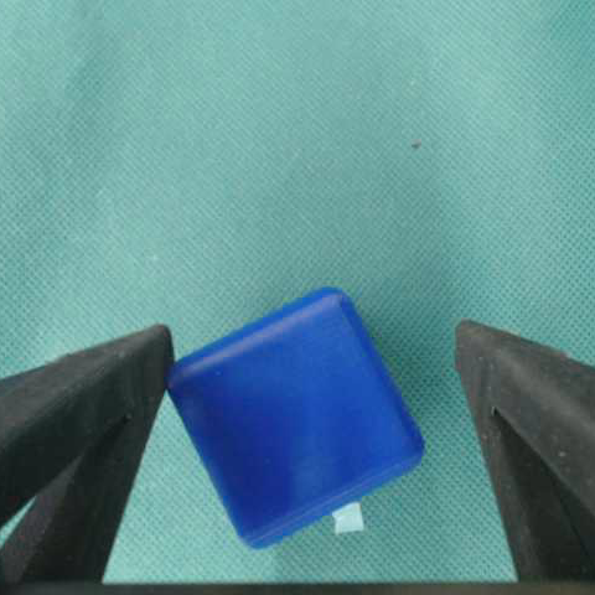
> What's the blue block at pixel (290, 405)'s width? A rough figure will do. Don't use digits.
thirty-eight millimetres
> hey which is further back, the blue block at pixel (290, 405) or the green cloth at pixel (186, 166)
the green cloth
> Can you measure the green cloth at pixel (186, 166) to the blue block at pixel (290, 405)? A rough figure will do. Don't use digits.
seventy-three millimetres
